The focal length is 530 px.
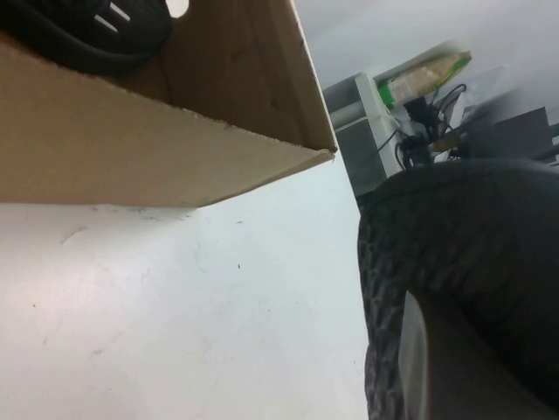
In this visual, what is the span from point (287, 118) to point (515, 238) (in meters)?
0.291

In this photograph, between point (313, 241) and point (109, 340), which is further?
point (313, 241)

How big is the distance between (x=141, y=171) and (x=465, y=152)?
1830 mm

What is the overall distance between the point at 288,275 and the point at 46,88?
39.6 cm

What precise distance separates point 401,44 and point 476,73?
1.523 feet

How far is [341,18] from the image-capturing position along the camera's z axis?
105.2cm

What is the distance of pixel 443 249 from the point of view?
122mm

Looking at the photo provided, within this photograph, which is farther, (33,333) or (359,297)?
(359,297)

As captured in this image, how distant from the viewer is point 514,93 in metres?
1.915

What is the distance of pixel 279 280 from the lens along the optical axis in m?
0.521

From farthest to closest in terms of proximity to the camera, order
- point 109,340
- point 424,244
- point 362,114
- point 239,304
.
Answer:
point 362,114 → point 239,304 → point 109,340 → point 424,244

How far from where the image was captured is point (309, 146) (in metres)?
0.376

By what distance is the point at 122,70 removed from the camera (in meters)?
0.391

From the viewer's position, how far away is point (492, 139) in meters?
1.904

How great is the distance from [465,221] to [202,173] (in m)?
0.219

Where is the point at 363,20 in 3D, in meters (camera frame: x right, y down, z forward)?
(0.178, -0.409, 1.085)

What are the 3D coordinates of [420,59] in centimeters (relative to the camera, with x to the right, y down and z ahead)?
(37.1, -41.8, 137.6)

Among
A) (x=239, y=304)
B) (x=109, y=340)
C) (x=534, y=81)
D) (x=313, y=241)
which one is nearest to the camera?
(x=109, y=340)

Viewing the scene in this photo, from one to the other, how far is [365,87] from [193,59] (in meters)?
1.014

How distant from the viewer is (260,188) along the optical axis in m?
0.553

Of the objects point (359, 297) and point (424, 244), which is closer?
point (424, 244)

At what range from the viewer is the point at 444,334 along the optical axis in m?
0.077

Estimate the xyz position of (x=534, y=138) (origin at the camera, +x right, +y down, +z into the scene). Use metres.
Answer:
(0.898, -0.290, 1.866)
